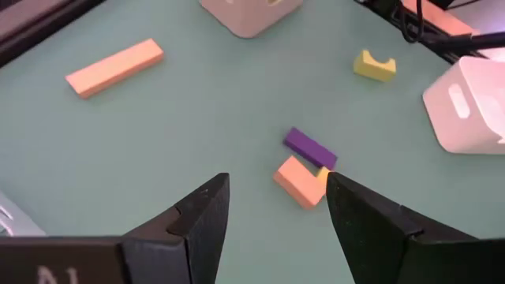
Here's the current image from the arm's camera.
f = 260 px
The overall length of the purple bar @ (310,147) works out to 79mm.
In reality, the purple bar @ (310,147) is 28mm wide.
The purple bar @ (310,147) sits 349mm from the camera.
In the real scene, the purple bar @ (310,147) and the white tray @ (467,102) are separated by 248mm, point to point.
